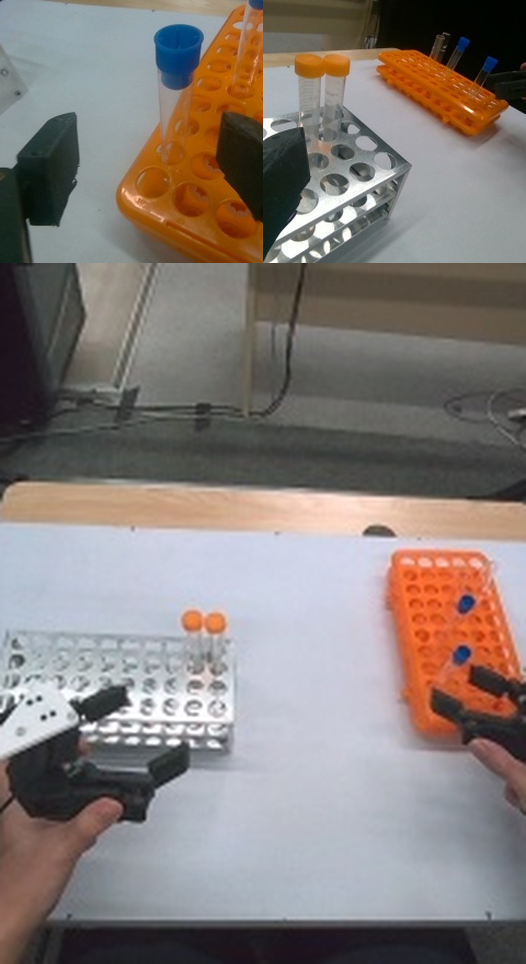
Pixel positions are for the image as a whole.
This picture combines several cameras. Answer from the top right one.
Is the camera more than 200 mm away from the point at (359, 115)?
Yep.

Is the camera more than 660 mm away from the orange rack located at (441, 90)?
Nope.

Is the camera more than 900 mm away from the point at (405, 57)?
Nope.

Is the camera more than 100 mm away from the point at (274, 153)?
Nope.

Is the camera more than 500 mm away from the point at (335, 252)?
Nope.

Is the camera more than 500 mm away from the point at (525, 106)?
Yep.

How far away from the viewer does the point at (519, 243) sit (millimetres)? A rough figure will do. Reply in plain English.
I'd estimate 251 mm.

